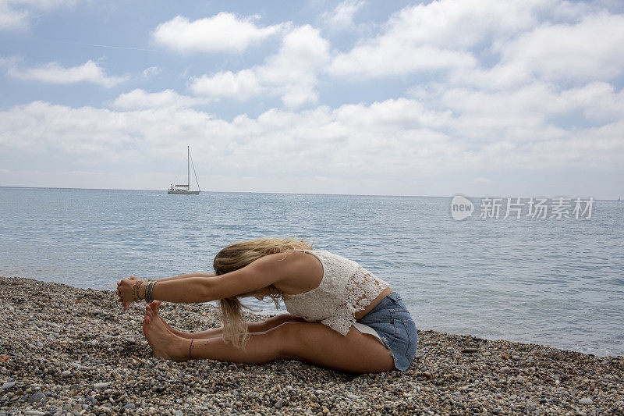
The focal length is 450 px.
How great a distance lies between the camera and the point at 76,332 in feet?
13.6

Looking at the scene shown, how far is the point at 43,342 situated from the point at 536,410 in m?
3.75

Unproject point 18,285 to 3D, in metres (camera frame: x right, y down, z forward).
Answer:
(-4.46, 1.17, 6.86)

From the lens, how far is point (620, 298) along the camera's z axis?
8.48 metres

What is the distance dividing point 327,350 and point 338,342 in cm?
12

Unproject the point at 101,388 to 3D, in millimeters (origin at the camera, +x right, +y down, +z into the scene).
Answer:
(-1305, 1114, 2793)

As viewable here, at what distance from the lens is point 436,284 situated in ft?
30.7

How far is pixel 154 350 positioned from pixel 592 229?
36500 mm

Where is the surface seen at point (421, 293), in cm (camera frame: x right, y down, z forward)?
(203, 159, 838)

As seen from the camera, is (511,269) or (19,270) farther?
(511,269)

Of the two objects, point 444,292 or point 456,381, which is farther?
point 444,292

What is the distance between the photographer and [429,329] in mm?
5977

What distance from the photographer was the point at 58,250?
43.4 ft

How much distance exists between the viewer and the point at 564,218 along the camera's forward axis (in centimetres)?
5606

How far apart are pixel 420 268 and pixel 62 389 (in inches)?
381

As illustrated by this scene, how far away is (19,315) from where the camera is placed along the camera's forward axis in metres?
4.65

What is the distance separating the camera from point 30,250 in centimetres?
1301

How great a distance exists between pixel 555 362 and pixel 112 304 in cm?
501

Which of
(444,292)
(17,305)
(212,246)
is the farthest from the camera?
(212,246)

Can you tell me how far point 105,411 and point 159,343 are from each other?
1.09 meters

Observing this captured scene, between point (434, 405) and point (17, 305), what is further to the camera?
point (17, 305)

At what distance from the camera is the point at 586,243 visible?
2077 centimetres

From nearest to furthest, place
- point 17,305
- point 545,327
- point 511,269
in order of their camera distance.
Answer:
point 17,305, point 545,327, point 511,269
